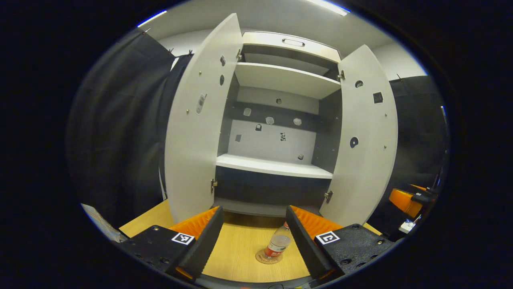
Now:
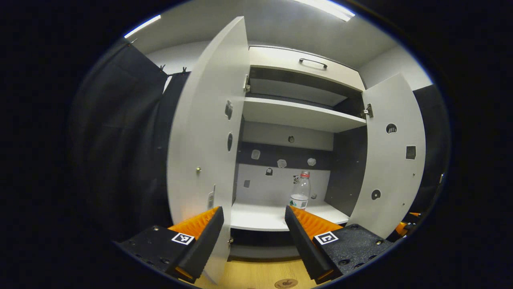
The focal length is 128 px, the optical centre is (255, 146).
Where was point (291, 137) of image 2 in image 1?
[278, 100]
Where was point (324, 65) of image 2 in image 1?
[303, 43]
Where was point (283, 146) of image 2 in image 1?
[272, 106]
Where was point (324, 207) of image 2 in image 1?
[310, 165]
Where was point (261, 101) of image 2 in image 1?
[251, 64]
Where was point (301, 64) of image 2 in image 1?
[284, 42]
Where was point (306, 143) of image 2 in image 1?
[293, 106]
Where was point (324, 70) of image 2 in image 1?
[303, 47]
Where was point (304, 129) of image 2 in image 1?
[291, 94]
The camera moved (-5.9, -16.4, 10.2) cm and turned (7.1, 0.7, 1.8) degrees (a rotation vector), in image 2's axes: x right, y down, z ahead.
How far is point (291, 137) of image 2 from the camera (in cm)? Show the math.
Same point in image 1: (278, 100)
Lens distortion: too large to triangulate
Depth by eye ≈ 61.1 cm
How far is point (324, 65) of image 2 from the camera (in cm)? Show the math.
Same point in image 1: (303, 43)
Lens distortion: too large to triangulate
Depth by eye ≈ 36.0 cm
